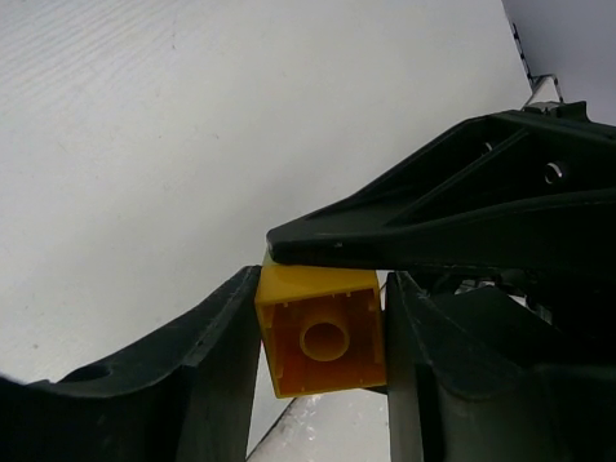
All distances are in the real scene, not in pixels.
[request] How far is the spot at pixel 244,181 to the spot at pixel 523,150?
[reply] about 0.282 m
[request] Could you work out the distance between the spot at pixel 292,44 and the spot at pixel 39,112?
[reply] about 0.196 m
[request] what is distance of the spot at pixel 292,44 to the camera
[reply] about 0.408 m
